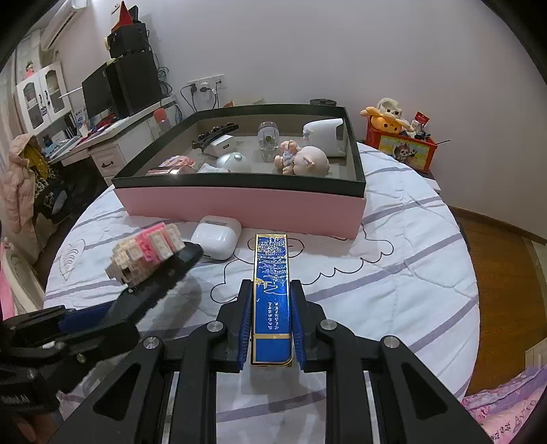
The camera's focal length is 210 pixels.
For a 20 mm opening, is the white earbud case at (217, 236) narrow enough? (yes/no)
no
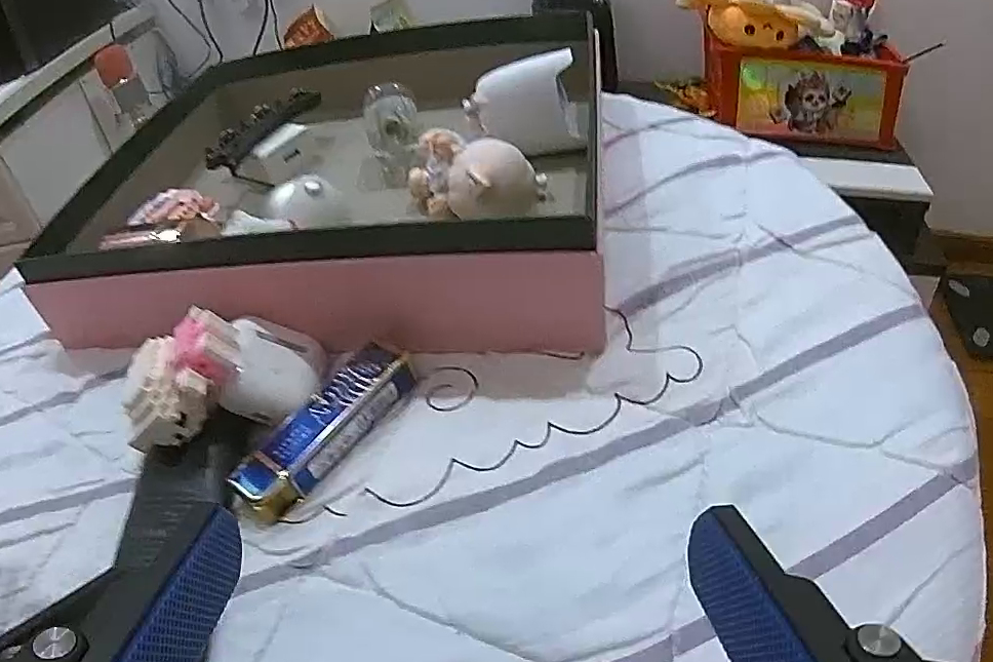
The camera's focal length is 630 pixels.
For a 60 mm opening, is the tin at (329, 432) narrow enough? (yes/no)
yes
